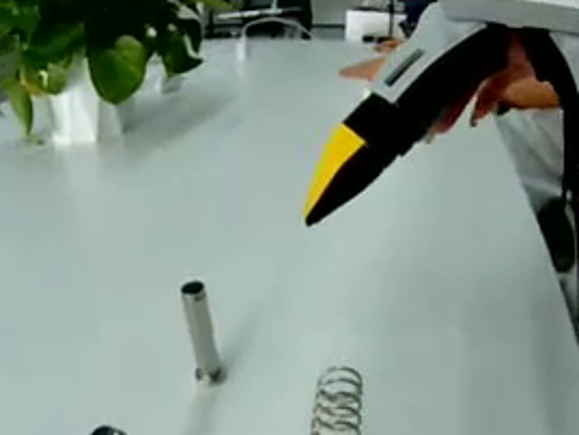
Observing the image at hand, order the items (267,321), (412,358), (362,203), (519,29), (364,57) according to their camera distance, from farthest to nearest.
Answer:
(364,57), (362,203), (267,321), (412,358), (519,29)

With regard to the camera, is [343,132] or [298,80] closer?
[343,132]

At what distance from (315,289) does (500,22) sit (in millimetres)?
200

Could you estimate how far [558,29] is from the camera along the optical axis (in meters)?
0.16

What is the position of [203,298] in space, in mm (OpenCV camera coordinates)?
(-40, 37, 206)

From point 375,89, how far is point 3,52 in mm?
584

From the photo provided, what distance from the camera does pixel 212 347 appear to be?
22.1 cm

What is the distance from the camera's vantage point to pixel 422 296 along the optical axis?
0.29 meters

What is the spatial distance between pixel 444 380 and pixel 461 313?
2.44 inches

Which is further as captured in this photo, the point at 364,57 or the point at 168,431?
the point at 364,57

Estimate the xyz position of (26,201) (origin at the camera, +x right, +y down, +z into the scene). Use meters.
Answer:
(-0.291, -0.028, 0.448)

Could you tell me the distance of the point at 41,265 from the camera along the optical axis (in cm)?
33.2

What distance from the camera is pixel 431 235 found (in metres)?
0.36

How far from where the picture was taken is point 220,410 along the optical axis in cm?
21.2

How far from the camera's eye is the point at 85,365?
0.780 feet

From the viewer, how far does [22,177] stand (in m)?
0.52

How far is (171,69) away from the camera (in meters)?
0.65

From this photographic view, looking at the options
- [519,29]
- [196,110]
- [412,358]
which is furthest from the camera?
[196,110]

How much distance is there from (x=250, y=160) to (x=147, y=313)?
0.875 ft

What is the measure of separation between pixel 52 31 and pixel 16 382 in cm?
43.2

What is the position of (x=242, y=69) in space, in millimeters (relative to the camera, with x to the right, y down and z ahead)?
(-116, -360, 1065)

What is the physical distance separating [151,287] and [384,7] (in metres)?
5.71

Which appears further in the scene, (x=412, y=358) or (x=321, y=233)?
(x=321, y=233)
